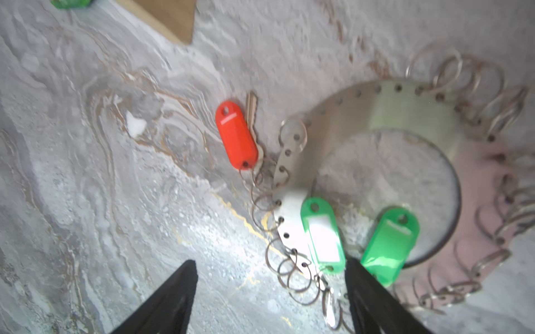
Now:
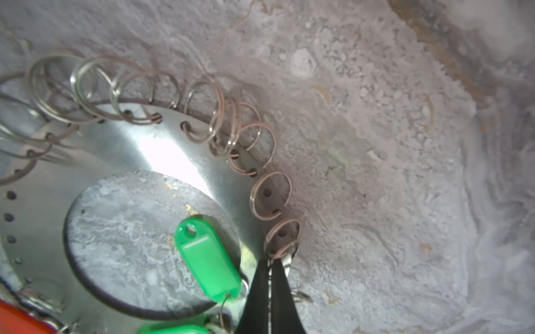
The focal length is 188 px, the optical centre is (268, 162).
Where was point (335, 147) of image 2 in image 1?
out of view
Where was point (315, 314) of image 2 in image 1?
out of view
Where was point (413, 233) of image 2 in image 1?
out of view
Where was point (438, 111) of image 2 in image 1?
out of view
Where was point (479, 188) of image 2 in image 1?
out of view
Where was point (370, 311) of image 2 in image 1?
out of view
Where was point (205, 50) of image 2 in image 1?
[226, 296]
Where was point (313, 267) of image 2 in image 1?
out of view
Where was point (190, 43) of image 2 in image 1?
[219, 293]
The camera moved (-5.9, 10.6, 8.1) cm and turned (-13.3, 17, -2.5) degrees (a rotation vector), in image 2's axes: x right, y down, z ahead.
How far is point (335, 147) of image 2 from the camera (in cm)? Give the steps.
In image 1: out of view, so can't triangulate
Depth ≈ 8.9 cm
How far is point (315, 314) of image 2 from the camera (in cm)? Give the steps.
In image 1: out of view, so can't triangulate
Depth ≈ 12.1 cm
